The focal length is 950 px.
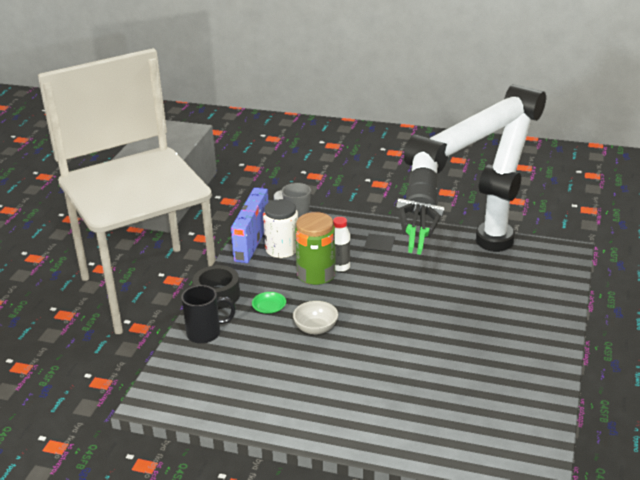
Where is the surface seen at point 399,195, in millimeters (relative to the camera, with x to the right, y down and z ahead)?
(346, -194, 4145)

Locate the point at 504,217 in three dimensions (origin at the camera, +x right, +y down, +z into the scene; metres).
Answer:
(0.434, -0.053, 2.237)

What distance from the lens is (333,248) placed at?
2144 millimetres

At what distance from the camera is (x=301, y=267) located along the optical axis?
2158 mm

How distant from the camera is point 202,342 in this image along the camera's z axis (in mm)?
2010

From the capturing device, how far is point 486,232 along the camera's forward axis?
7.459 feet

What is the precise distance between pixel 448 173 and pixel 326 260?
7.400ft

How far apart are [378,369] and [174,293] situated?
1.79 m

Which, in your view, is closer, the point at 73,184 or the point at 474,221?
the point at 73,184

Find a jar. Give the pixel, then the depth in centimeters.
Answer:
(280,228), 221.6 centimeters

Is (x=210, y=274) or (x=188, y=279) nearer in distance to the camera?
(x=210, y=274)

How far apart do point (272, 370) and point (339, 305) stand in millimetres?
254

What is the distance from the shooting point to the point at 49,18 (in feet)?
16.19

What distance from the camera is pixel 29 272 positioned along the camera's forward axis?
372.7 centimetres

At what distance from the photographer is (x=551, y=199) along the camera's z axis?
4087 mm

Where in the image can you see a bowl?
[269, 302]

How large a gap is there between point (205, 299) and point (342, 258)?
0.35 m

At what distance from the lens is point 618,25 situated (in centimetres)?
417.1
